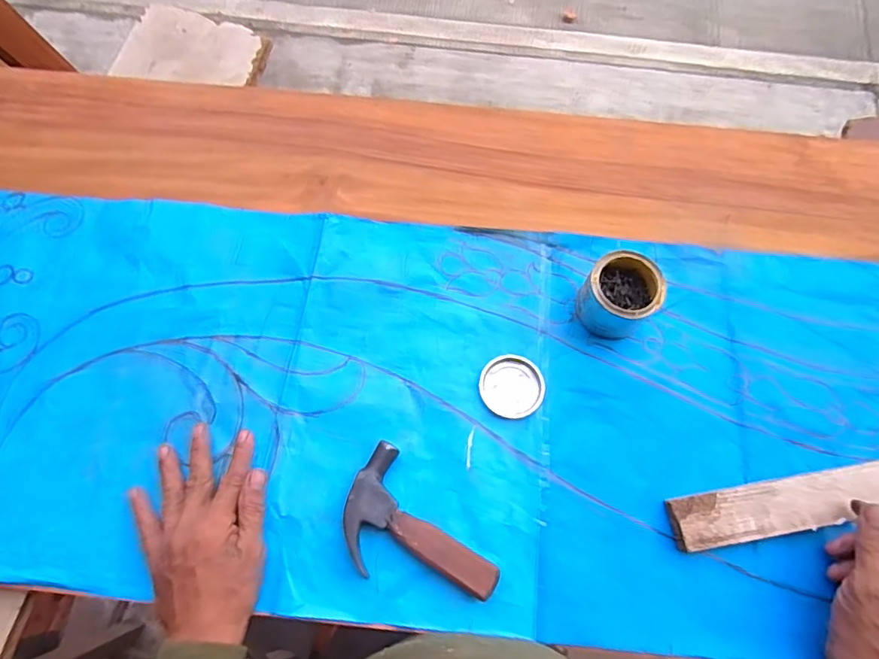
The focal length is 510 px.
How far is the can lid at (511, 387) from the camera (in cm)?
52.0
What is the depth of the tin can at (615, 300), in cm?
53.1
